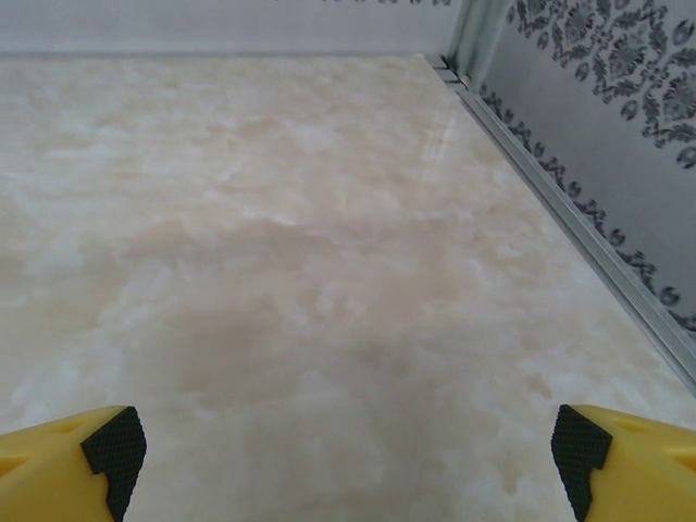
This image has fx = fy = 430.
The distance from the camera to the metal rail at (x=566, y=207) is 12.3 inches.
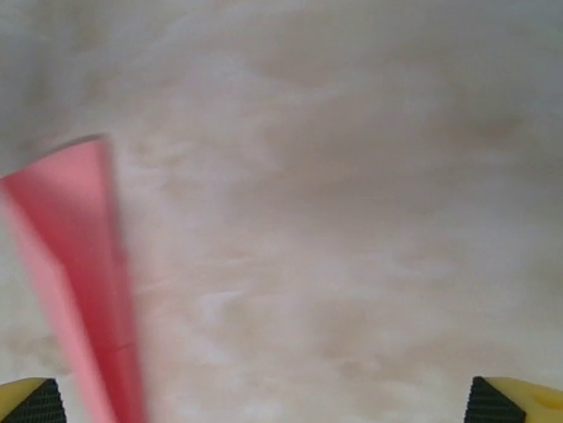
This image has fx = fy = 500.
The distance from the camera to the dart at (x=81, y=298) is 9.6 inches.
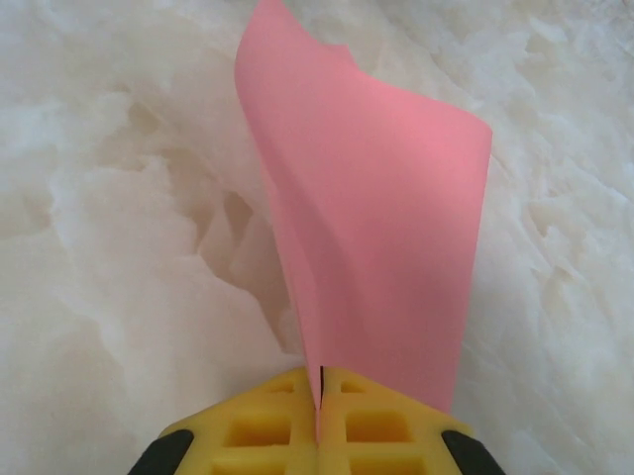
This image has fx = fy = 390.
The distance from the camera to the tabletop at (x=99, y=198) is 3.8 inches.
